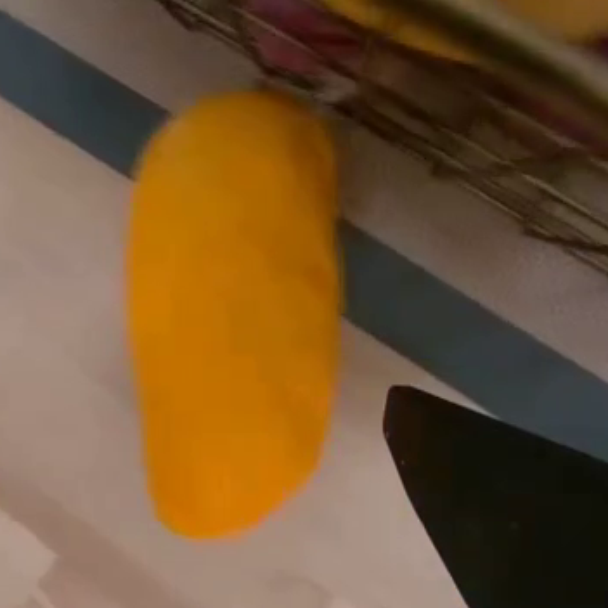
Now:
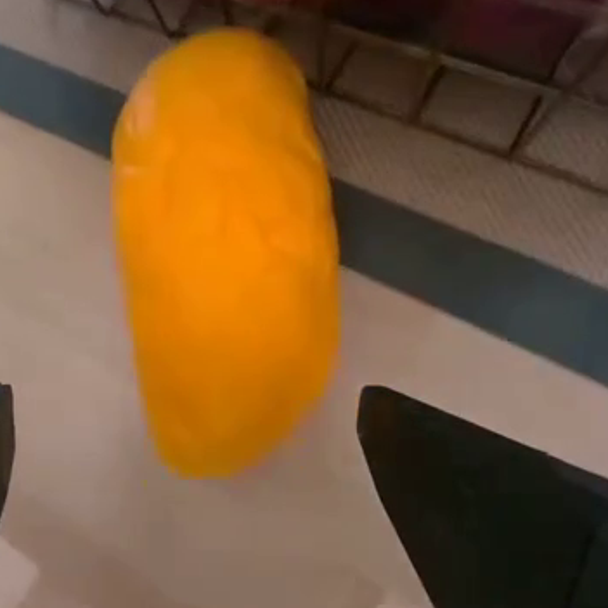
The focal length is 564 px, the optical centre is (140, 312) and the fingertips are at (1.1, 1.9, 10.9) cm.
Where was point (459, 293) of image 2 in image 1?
[448, 358]
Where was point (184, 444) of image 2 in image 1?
[179, 508]
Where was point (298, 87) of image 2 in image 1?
[326, 167]
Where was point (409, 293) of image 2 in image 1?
[402, 353]
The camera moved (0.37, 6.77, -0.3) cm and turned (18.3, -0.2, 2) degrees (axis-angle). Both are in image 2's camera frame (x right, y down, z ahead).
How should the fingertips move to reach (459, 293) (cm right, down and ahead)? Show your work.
In image 1: (448, 358)
Lens distortion: small
With the camera's turn undone = (448, 358) rotated by (-18.3, 0.2, -2) degrees = (480, 539)
Parallax in y = 539 - 293 = 246 px
Pixels from centre = 539 - 312 = 227 px
Depth = (focal length * move down - pixels from centre * move ahead) / parallax = (564 * 6.77 - 227 * (-0.3)) / 246 = (3818.28 - (-68.1)) / 246 = 3886.38 / 246 = 15.8 cm
Right of the camera = (x - centre x) * depth / focal length = (459 - 140) * 15.8 / 564 = 8.9 cm
Down from the camera = (y - centre y) * depth / focal length = (293 - 312) * 15.8 / 564 = -0.5 cm
From the fingertips = (right, down, depth) - fingertips = (8.9, -0.5, 15.8) - (1.1, 1.9, 10.9) = (7.8, -2.4, 4.9) cm
Between the fingers? no
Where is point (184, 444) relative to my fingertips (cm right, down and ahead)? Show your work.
In image 1: (179, 508)
Lens distortion: small
With the camera's turn undone = (179, 508) rotated by (-18.3, 0.2, -2) degrees = (200, 742)
Parallax in y = 742 - 444 = 298 px
Pixels from centre = 742 - 312 = 430 px
Depth = (focal length * move down - pixels from centre * move ahead) / parallax = (564 * 6.77 - 430 * (-0.3)) / 298 = (3818.28 - (-129)) / 298 = 3947.28 / 298 = 13.2 cm
Right of the camera = (x - centre x) * depth / focal length = (184 - 140) * 13.2 / 564 = 1.0 cm
Down from the camera = (y - centre y) * depth / focal length = (444 - 312) * 13.2 / 564 = 3.1 cm
From the fingertips = (right, down, depth) - fingertips = (1.0, 3.1, 13.2) - (1.1, 1.9, 10.9) = (-0.1, 1.2, 2.3) cm
Between the fingers? no
